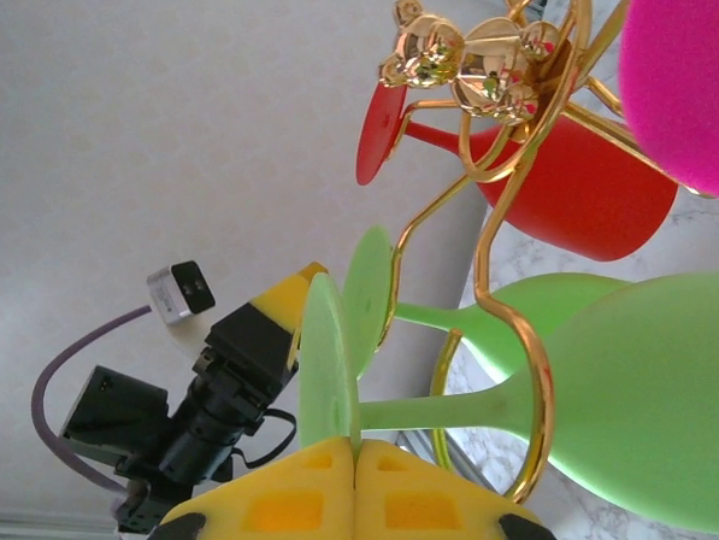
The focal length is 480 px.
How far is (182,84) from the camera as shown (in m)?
0.68

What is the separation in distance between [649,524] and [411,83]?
41.6cm

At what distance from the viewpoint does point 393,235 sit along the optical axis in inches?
31.76

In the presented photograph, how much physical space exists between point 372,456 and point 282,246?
693 millimetres

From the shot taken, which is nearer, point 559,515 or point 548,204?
point 548,204

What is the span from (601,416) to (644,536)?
360mm

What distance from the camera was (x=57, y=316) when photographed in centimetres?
68.6

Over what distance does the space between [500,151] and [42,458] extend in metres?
0.83

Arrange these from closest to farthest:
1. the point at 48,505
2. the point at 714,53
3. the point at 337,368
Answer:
the point at 714,53
the point at 337,368
the point at 48,505

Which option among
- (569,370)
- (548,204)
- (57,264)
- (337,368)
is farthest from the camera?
(57,264)

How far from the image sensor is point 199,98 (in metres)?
0.69

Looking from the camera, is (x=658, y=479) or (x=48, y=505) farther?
(x=48, y=505)

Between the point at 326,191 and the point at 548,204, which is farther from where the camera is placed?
the point at 326,191

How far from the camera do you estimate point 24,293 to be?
67.0 cm

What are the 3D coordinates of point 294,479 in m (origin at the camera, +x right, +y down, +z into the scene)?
(-0.010, 0.033, 0.073)

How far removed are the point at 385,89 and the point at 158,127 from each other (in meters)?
0.53

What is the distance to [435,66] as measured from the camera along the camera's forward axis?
0.15 m

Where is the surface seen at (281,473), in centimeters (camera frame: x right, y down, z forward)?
(-1.3, 3.3, 7.5)

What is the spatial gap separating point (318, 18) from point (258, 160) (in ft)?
0.76

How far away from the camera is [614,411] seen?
0.12m

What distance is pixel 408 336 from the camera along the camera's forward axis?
845 mm

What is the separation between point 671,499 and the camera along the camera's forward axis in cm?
12.0

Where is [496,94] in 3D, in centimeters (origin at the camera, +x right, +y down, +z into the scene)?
(4.4, -5.6, 15.3)
